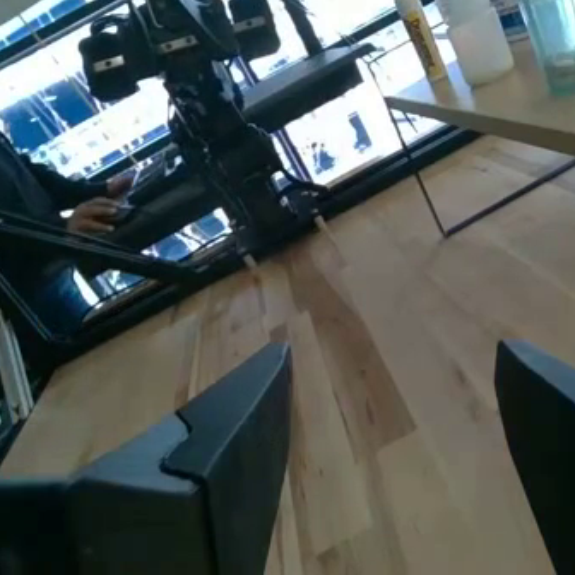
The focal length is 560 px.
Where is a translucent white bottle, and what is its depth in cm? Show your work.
Position in the image: (478, 36)
Edge pixels: (446, 32), (496, 14)
Size in pixels = sqrt((496 - 446)^2 + (32 - 14)^2) = 53 px
Real size: about 3.2 cm
Depth = focal length * real size / size in pixels = 560 * 3.2 / 53 = 33.8 cm
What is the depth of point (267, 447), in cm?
8.2
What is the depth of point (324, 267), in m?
0.617
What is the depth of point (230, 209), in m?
0.728
